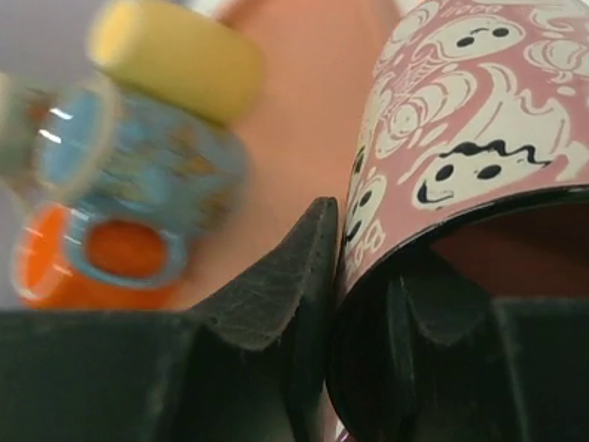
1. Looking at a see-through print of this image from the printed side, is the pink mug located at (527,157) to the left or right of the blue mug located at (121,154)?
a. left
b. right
b
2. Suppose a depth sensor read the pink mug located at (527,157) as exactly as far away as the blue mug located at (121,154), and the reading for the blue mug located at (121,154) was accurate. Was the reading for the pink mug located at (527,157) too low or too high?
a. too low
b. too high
b
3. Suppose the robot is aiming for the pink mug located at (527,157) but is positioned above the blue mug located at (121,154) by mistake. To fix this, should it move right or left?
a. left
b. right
b
